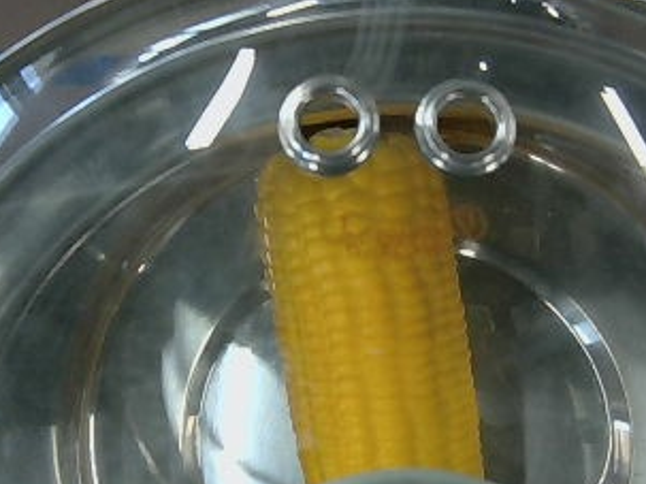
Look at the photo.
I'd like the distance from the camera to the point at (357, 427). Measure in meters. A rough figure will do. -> Approximately 0.23 m.
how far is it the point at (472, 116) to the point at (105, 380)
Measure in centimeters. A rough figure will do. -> Approximately 12 cm.
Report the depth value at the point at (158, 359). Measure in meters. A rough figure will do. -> Approximately 0.27 m.
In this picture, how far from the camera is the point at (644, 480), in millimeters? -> Approximately 275 mm.
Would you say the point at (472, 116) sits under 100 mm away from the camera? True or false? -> False.
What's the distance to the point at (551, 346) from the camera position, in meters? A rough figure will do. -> Approximately 0.28 m.
